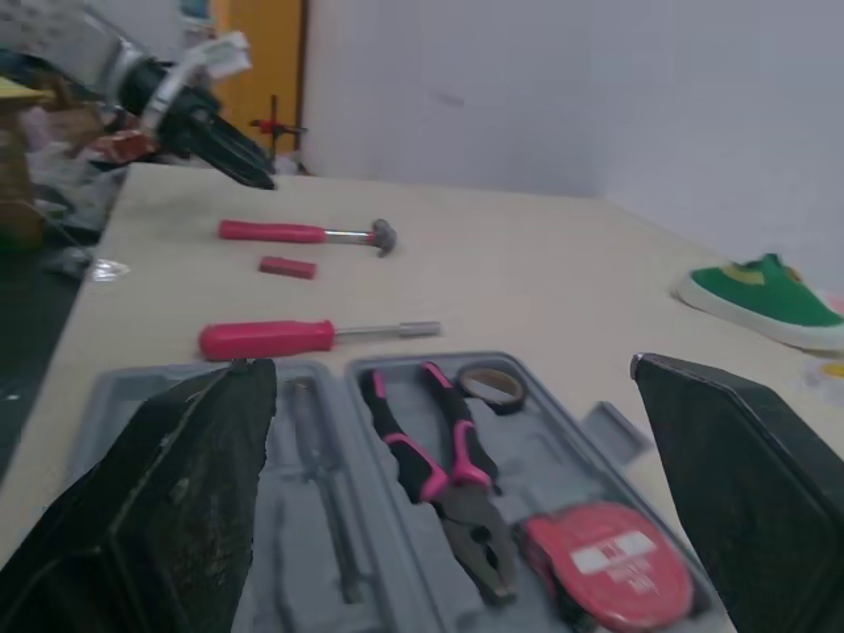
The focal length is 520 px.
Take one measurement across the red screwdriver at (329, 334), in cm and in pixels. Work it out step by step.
Real size ≈ 17.1 cm
Edge pixels: (199, 344), (440, 326)
Size in pixels = sqrt((440 - 199)^2 + (344 - 326)^2) = 242 px
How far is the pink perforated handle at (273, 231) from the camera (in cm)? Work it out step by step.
Real size ≈ 10.0 cm
Edge pixels: (219, 229), (326, 234)
Size in pixels = sqrt((326 - 219)^2 + (234 - 229)^2) = 107 px
Depth = focal length * real size / size in pixels = 520 * 10.0 / 107 = 48.6 cm
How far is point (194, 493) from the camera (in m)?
0.06
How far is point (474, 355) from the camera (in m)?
0.34
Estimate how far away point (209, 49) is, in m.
0.46
